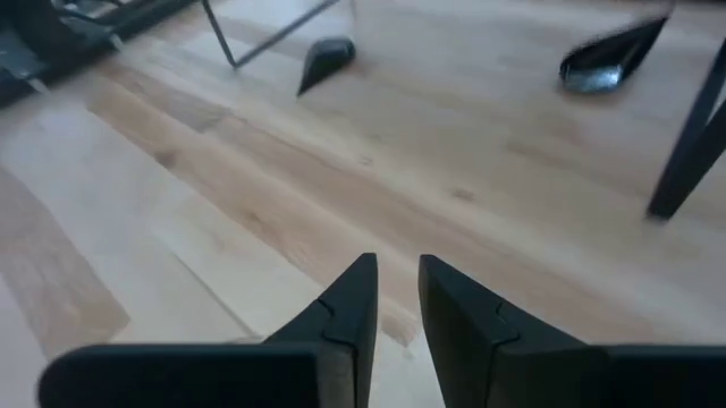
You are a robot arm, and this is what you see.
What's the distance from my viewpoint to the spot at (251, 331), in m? 0.212
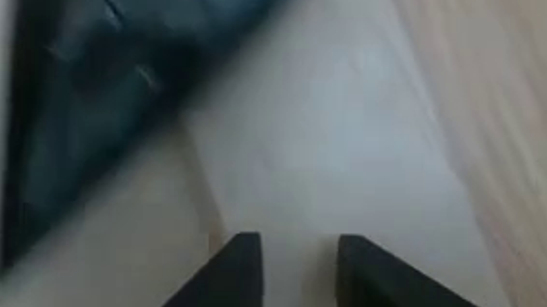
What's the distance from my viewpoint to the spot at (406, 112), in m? 0.118
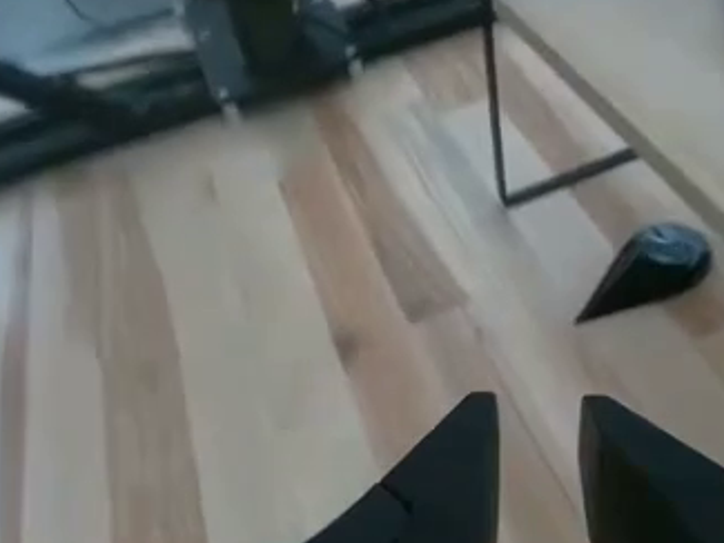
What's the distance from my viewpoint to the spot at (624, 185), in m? 0.463
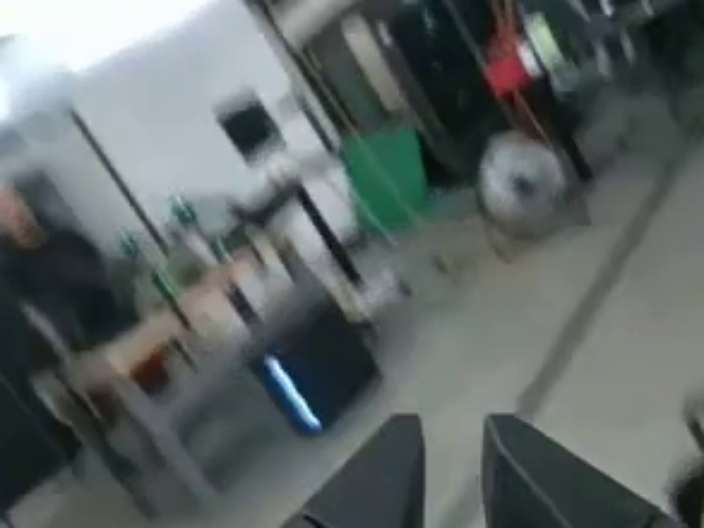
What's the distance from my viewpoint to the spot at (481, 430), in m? 2.820
